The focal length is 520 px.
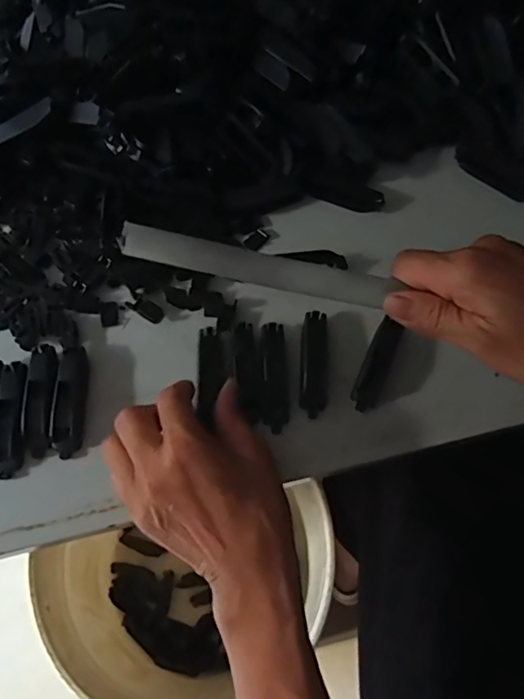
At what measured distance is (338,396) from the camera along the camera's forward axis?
0.366 meters

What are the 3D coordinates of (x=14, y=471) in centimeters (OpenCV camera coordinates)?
(-16.0, 7.8, 33.3)

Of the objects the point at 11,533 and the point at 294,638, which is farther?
the point at 11,533

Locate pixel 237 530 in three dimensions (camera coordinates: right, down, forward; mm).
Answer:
(-13, 94, 277)

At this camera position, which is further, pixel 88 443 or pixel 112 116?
pixel 112 116

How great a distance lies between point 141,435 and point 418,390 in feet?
0.628

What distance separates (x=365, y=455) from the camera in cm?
35.3

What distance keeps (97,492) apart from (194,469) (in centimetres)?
9.5

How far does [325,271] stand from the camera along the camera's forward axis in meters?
0.282

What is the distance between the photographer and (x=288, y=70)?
1.371ft

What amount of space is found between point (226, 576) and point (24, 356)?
20.4 cm

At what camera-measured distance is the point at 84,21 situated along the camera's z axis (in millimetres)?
440

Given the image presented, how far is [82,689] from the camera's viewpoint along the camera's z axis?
1.524 ft

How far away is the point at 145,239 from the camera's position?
275mm

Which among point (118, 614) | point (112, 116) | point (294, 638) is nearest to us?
point (294, 638)

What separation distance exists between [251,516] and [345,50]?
0.384m

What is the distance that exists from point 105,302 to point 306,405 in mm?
169

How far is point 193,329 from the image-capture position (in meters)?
0.380

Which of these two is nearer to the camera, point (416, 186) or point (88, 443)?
point (88, 443)

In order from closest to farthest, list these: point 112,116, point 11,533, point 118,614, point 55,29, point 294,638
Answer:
point 294,638
point 11,533
point 112,116
point 55,29
point 118,614

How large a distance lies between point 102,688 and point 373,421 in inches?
14.27

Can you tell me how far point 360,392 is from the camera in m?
0.365

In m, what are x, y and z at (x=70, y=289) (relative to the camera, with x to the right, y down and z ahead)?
(-0.145, -0.046, 0.386)
